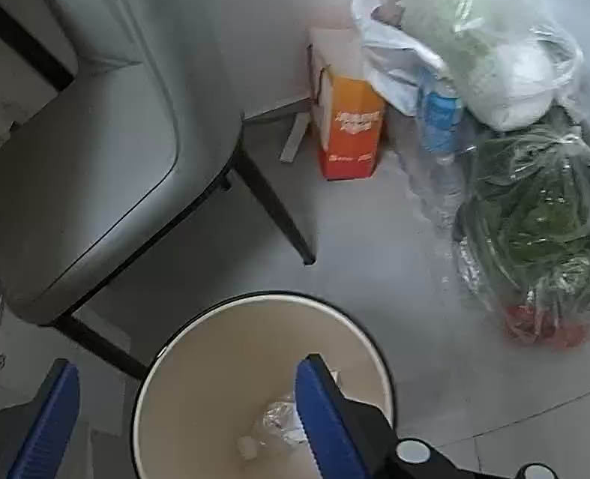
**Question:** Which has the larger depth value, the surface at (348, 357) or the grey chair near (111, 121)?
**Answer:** the grey chair near (111, 121)

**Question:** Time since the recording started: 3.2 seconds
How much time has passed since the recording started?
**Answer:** 3.2 seconds have passed since the recording started.

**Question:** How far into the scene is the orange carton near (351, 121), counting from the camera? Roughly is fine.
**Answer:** 35 in

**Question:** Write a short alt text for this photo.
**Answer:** A gripper reaches over an open round bin near a grey chair, with bagged greens off to the right.

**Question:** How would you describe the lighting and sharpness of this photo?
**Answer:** Dim lighting, slightly soft focus

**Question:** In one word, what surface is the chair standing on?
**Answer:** Floor

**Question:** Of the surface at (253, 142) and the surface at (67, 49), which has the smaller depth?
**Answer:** the surface at (67, 49)

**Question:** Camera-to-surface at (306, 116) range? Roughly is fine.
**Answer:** 43 in

